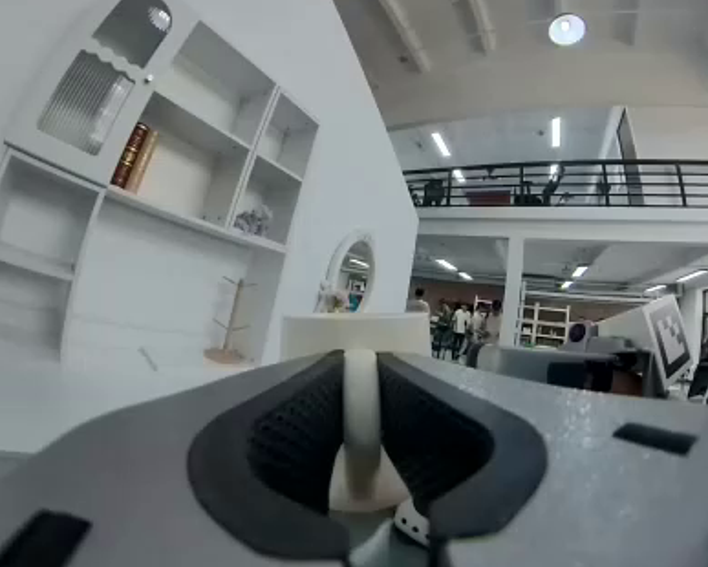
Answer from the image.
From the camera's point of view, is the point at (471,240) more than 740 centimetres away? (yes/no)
No
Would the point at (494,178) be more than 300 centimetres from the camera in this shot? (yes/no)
Yes
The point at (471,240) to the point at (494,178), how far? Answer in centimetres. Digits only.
115
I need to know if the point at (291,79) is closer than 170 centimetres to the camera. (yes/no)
Yes
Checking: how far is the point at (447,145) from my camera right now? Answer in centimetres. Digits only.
570
